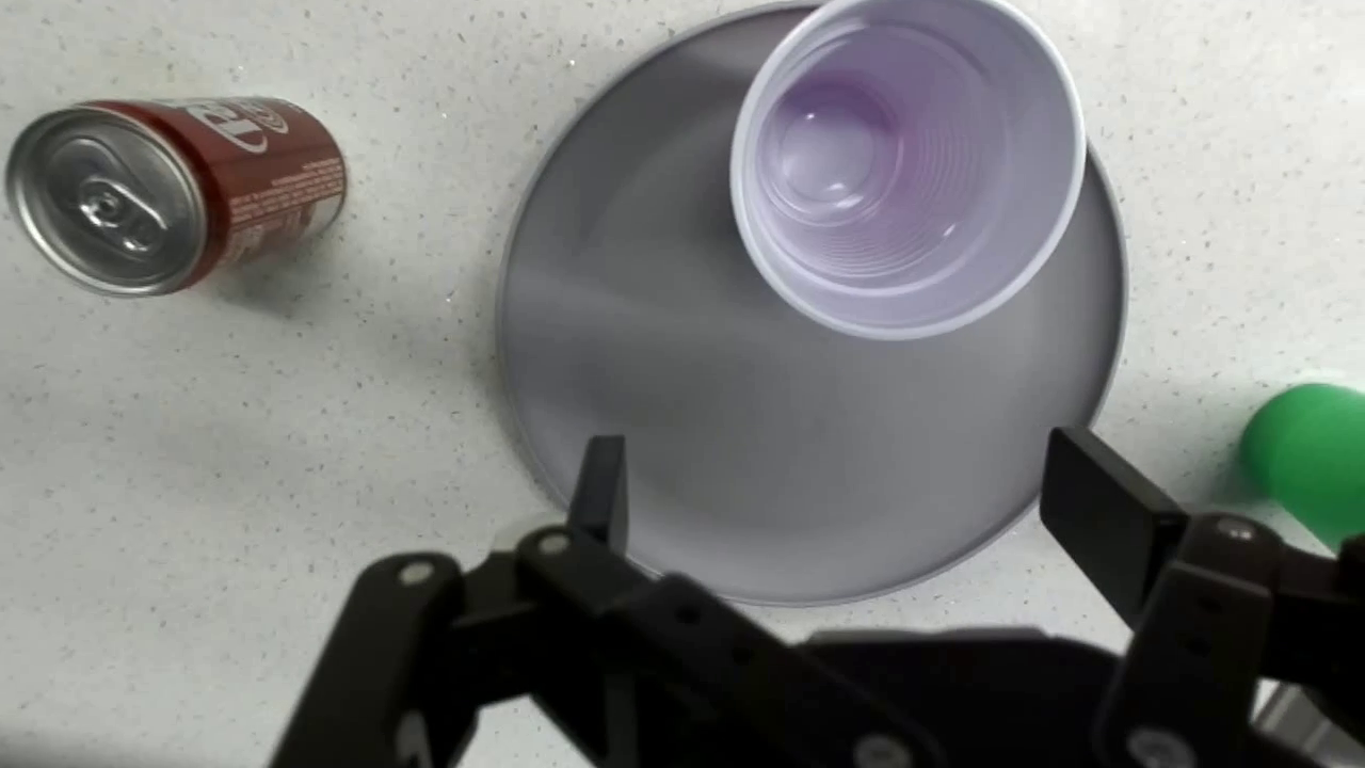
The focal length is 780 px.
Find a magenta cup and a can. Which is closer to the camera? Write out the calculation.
Magenta cup: pixel (908, 153), depth ≈ 31.6 cm
Can: pixel (163, 188), depth ≈ 21.9 cm
Depths: 21.9 < 31.6
Closer: can
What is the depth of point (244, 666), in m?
0.402
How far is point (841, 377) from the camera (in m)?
0.350
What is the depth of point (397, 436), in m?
0.360
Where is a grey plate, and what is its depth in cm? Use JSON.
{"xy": [836, 451], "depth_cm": 36.2}
